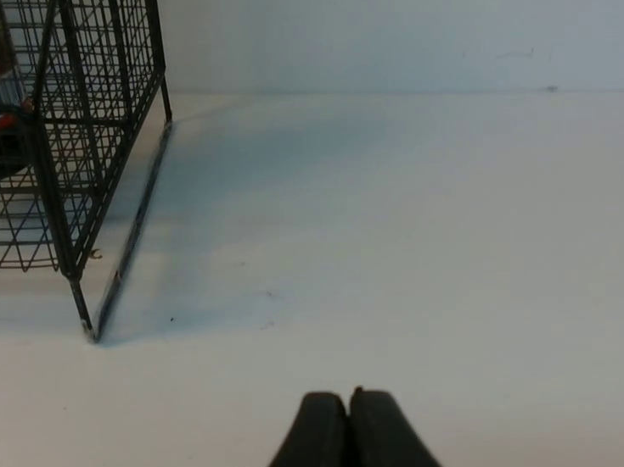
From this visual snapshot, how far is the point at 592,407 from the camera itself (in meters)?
0.32

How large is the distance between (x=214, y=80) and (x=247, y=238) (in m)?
0.20

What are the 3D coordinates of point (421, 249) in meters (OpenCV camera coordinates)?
(0.060, 0.009, 0.419)

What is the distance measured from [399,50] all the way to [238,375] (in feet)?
1.01

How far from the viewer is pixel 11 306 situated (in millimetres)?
388

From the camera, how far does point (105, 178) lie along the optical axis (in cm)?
40.5

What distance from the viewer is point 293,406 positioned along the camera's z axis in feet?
1.08

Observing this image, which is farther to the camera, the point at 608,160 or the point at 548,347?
the point at 608,160

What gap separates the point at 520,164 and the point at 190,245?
215 millimetres

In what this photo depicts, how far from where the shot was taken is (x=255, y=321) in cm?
37.3

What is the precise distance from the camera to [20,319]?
1.242ft

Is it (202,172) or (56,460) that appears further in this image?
(202,172)

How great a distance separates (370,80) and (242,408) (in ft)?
1.05

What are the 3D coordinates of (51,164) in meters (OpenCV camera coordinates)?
(-0.110, -0.029, 0.330)

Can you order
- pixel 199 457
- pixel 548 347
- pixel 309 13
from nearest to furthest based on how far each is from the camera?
pixel 199 457 → pixel 548 347 → pixel 309 13

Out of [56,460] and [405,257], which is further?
[405,257]

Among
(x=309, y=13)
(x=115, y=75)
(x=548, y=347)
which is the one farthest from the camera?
(x=309, y=13)

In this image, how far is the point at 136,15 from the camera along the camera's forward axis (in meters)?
0.48

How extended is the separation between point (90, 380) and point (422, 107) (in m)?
0.32

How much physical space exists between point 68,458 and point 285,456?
24.3cm

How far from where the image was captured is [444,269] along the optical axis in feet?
1.32

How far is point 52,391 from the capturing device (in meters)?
0.34

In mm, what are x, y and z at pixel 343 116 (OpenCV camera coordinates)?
(23, -84, 553)
